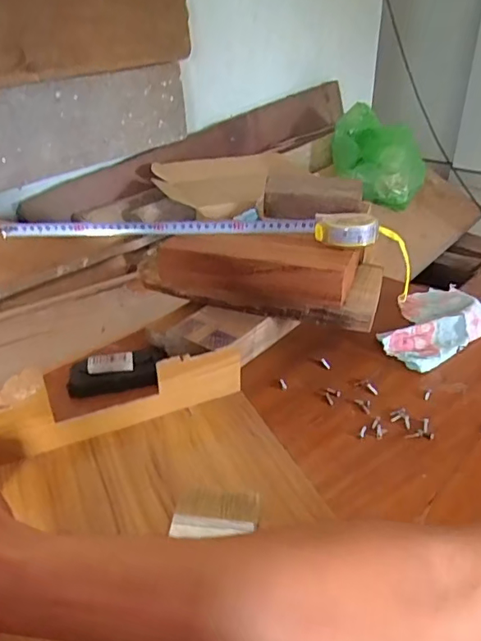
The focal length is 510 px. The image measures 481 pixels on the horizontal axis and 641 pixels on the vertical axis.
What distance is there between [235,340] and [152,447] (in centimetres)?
15.6

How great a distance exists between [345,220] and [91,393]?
0.345 meters

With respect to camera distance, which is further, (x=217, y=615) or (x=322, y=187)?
(x=322, y=187)

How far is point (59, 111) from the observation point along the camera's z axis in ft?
3.628

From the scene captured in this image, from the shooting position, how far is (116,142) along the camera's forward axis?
1249 millimetres

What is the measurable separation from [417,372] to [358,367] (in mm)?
67

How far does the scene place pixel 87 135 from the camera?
118.2 centimetres

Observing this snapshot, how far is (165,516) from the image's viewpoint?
42.7 cm

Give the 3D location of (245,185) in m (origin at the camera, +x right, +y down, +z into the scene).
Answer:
(0.014, -0.365, 1.390)

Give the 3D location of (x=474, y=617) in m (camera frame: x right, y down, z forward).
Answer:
(0.124, 0.158, 0.273)

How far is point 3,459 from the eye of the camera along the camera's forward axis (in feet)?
1.544

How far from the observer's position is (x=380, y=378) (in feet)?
1.938

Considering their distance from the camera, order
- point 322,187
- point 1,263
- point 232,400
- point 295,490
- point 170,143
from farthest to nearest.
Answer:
point 170,143
point 1,263
point 322,187
point 232,400
point 295,490

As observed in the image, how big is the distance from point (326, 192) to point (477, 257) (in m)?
0.973

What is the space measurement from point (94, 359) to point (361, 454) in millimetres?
306

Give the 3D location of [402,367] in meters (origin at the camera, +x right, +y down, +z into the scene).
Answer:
(0.191, 0.056, 0.608)

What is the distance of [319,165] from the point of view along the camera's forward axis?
1563mm

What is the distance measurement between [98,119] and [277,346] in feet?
2.631

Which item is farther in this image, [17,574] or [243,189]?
[243,189]

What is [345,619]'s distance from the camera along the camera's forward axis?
0.921 feet

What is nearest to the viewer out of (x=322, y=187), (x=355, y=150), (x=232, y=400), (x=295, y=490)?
(x=295, y=490)

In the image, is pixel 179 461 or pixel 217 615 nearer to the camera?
pixel 217 615

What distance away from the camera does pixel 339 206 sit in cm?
67.1
